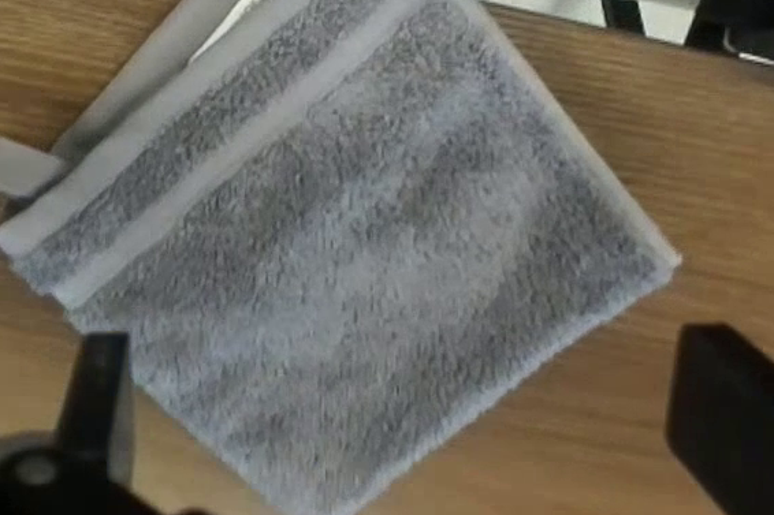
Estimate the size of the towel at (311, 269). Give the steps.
Physical span ~ 16.9 cm
Opposite edges: (159, 402), (535, 76)
Span in the image = sqrt((535 - 159)**2 + (402 - 76)**2) = 498 px
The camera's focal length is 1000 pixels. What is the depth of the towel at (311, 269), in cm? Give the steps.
Distance from the camera = focal length * physical span / span in the image = 1000 * 16.9 / 498 = 33.9 cm
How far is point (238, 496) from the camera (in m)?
0.385
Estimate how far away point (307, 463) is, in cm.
36.7
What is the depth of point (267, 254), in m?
0.339
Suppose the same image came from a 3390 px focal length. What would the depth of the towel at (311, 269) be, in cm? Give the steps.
Distance from the camera = focal length * physical span / span in the image = 3390 * 16.9 / 498 = 115.0 cm
